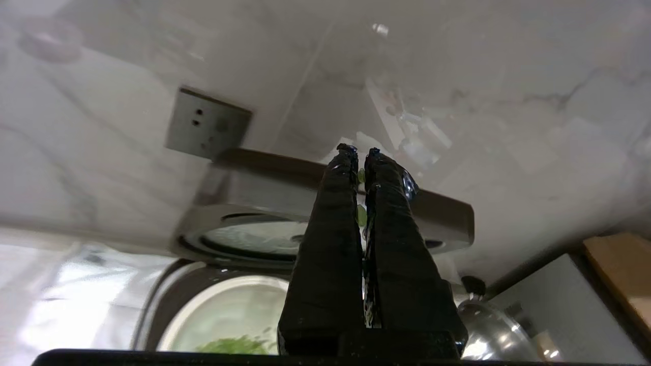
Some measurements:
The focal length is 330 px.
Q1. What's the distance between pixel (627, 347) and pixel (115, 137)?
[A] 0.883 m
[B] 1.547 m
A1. [A]

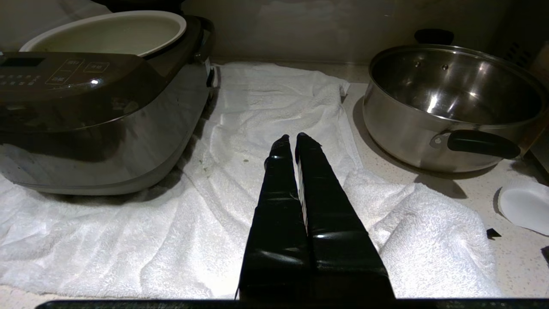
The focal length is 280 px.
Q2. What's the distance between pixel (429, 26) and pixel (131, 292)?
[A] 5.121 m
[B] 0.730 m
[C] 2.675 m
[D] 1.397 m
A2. [B]

